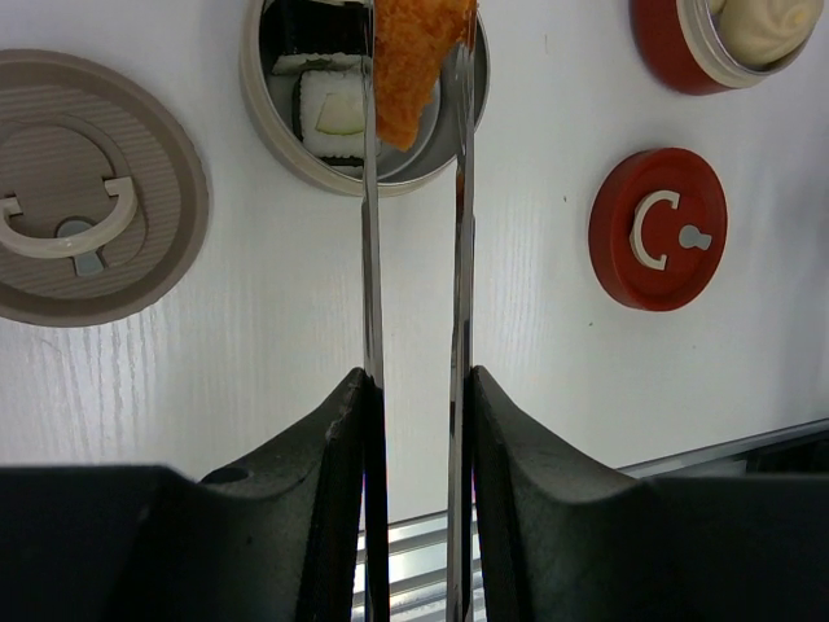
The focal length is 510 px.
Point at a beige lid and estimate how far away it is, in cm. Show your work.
Pixel: (101, 175)
Edge pixels: (104, 68), (104, 322)
Apparent span = 322 - 68 = 254 px
True span: about 11.0 cm
Distance = focal length * true span / apparent span = 510 * 11.0 / 254 = 22.1 cm
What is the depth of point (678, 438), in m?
0.425
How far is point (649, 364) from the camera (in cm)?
39.7
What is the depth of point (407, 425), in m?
0.320
